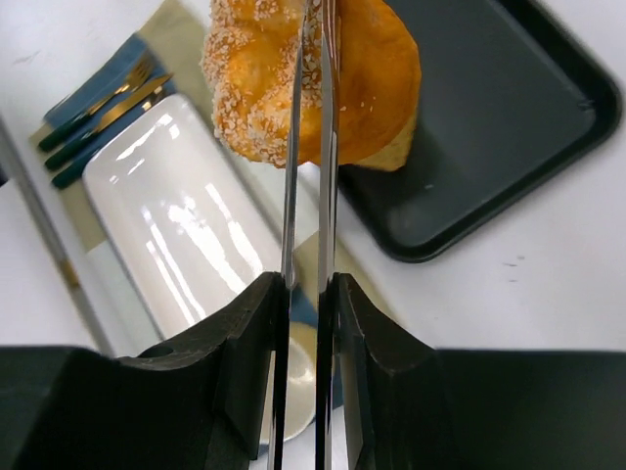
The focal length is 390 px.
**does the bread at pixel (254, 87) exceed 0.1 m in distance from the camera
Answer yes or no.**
Yes

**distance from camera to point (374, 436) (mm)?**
It's about 58 mm away.

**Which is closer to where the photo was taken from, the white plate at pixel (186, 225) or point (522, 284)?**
That would be point (522, 284).

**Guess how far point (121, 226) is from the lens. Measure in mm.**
Close to 411 mm.

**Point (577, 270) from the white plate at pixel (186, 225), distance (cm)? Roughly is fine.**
It comes to 37 cm.

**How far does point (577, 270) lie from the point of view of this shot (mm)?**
327 mm.

